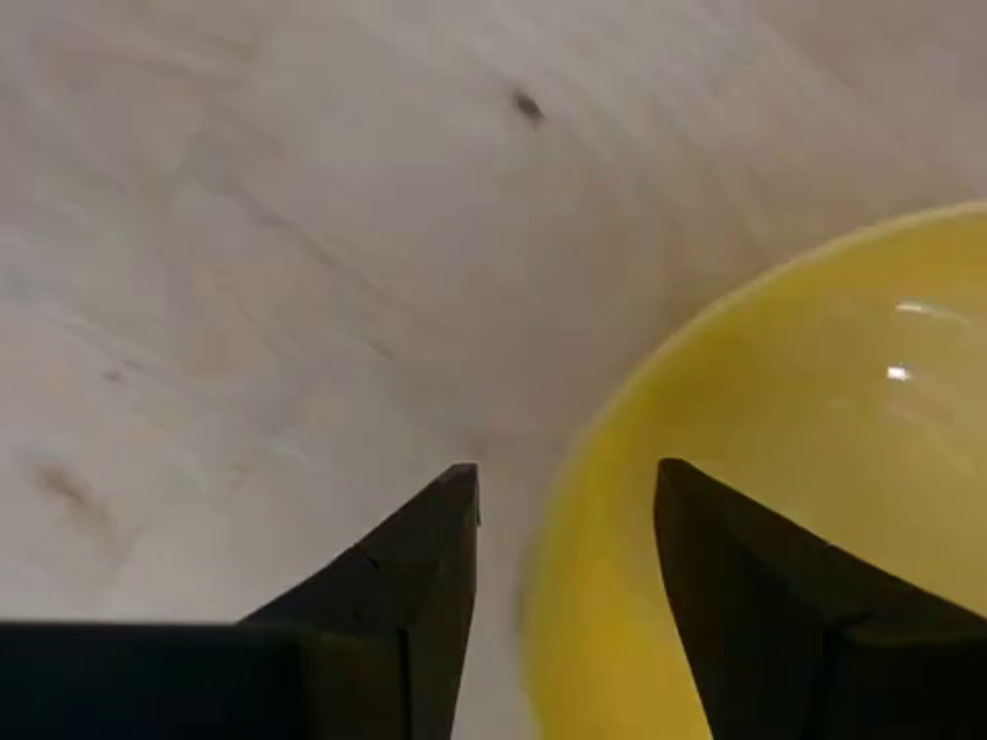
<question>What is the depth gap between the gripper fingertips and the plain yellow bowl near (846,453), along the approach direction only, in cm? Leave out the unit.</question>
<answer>1.6</answer>
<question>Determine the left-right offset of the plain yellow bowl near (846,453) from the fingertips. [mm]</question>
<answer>right 56</answer>
